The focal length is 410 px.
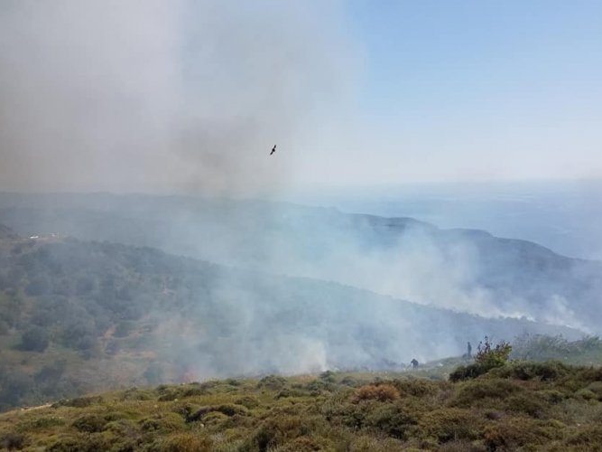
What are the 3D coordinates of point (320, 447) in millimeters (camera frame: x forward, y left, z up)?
(11217, -557, -6077)

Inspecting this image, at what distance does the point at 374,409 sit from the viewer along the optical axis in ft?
49.1

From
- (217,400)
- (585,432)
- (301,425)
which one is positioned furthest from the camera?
(217,400)

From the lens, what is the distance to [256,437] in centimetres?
1247

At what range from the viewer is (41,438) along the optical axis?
55.2 ft

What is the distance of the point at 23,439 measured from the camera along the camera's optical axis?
684 inches

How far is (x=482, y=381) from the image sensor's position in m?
17.4

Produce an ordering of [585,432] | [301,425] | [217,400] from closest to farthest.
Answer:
[585,432]
[301,425]
[217,400]

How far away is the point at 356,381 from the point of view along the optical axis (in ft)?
150

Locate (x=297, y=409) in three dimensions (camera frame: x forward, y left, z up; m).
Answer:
(16.59, 0.13, -7.43)

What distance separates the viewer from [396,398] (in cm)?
1689

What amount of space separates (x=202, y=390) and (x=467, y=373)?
705 inches

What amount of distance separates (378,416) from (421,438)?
2.20 meters

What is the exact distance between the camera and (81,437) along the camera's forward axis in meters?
15.9

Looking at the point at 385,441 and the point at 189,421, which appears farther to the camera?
the point at 189,421

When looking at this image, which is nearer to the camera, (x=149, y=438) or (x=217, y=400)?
(x=149, y=438)

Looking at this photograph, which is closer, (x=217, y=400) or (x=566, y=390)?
(x=566, y=390)

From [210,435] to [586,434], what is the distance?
37.6ft

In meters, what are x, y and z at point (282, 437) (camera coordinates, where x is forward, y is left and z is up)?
(12.19, 0.52, -6.25)

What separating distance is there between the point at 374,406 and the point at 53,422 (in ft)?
50.8

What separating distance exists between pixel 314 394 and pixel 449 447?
51.5 ft

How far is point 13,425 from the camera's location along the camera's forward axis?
2153 centimetres

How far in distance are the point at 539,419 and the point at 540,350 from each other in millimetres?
72166
